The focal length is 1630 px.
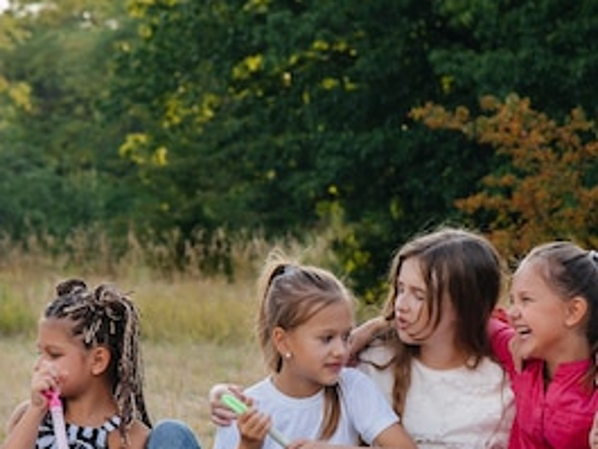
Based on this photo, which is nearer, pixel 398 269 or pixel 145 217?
pixel 398 269

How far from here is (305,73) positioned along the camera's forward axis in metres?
20.4

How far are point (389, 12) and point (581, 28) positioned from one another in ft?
8.91

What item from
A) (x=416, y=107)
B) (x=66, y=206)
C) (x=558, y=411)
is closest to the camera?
(x=558, y=411)

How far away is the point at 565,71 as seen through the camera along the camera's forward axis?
17117mm

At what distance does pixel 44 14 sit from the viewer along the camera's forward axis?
173ft

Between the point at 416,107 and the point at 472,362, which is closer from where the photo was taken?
the point at 472,362

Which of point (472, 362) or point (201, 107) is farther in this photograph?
point (201, 107)

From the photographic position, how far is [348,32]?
19.3 m

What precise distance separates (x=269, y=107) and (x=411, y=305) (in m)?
16.0

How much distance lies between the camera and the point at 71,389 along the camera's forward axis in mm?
4759

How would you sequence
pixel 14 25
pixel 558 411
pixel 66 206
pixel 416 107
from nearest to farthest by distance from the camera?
pixel 558 411
pixel 416 107
pixel 66 206
pixel 14 25

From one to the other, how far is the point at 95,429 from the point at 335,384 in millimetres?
706

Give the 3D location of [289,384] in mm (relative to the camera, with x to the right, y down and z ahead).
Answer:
(-27, 468, 4767)

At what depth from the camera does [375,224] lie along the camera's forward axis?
69.0 feet

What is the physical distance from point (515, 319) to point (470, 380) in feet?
1.07

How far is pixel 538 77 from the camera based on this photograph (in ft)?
56.5

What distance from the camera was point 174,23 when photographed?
20.9 metres

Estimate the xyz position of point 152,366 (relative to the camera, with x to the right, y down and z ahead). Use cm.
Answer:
(-95, 92, 1060)

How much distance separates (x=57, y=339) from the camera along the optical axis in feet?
15.5

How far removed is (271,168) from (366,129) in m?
2.06

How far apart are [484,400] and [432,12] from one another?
589 inches

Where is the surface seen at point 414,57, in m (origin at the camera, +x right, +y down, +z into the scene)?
(1.37, -1.98, 19.45)
